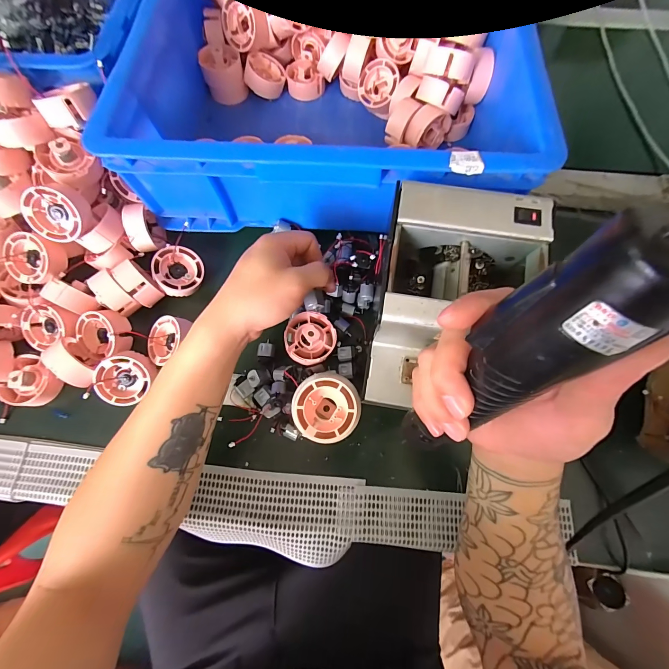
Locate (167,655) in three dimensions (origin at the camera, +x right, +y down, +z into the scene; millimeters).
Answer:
(-198, 382, 384)

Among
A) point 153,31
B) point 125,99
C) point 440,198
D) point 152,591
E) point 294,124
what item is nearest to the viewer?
point 440,198

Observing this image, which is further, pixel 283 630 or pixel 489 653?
pixel 283 630

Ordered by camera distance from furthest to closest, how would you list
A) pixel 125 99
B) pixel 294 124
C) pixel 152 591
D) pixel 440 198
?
pixel 294 124, pixel 152 591, pixel 125 99, pixel 440 198

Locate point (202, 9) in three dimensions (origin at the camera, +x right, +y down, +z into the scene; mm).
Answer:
(-178, -437, 435)

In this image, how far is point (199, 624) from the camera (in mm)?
391

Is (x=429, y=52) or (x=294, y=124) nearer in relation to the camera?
(x=429, y=52)

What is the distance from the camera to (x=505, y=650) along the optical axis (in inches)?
10.47

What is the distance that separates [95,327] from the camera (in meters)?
0.362

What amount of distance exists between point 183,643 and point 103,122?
571mm

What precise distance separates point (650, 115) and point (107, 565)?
3.311ft

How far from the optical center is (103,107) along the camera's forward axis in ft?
0.986

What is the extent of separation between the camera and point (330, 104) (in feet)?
1.557

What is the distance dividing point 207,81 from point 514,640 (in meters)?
0.705

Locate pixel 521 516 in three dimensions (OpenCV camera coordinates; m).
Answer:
(0.135, 0.132, 0.234)

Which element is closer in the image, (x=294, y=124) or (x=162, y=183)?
(x=162, y=183)

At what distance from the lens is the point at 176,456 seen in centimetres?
26.0

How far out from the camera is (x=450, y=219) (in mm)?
259

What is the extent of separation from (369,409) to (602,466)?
0.253 meters

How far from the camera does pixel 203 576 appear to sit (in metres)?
0.403

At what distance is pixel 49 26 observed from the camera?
47.2cm

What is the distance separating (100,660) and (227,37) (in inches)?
25.92

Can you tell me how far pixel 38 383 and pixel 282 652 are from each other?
0.416m
